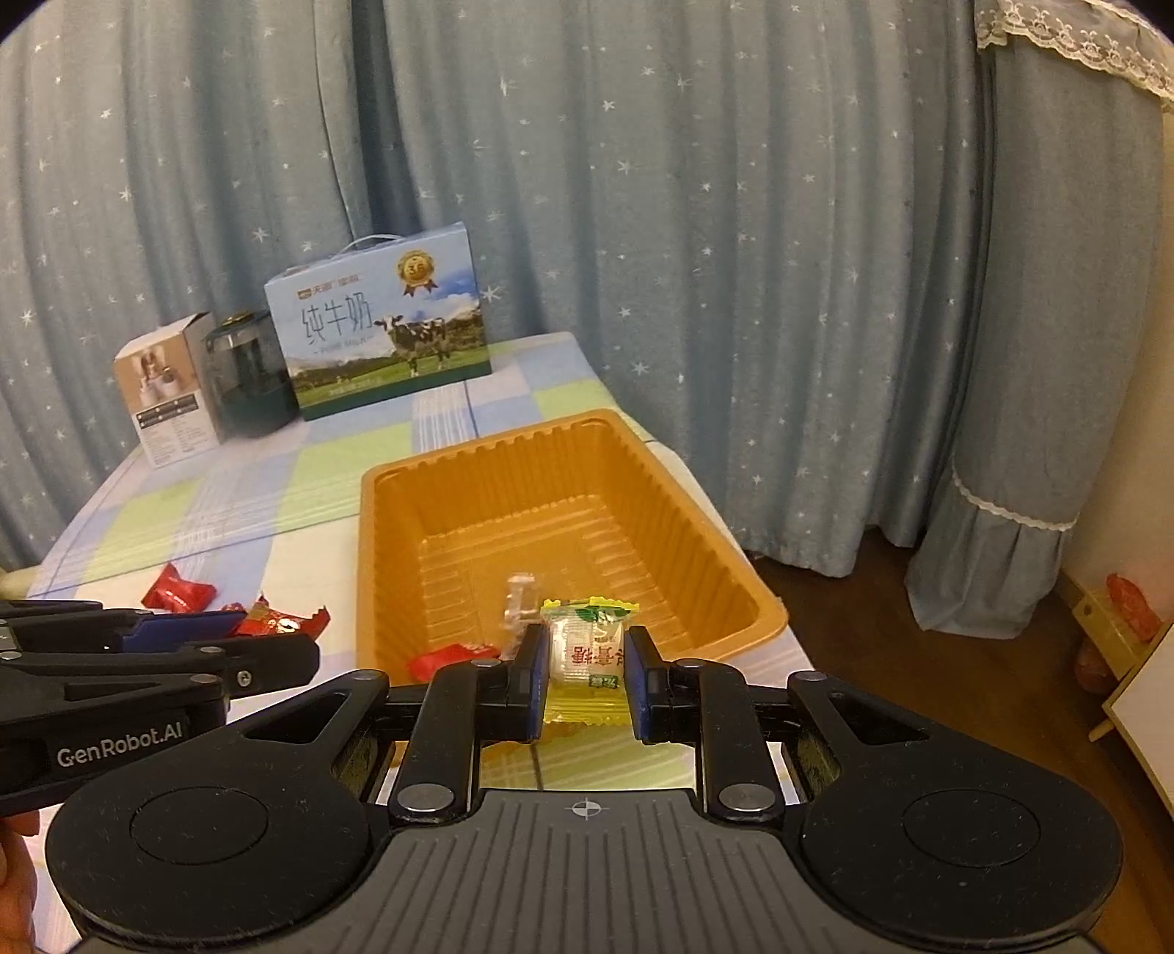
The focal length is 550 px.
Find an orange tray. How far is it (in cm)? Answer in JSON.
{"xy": [569, 501], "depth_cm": 46.6}
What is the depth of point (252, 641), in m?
0.134
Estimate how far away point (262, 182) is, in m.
0.689
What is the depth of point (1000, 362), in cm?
83.8
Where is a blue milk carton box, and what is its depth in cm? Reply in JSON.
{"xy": [376, 323], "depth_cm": 64.3}
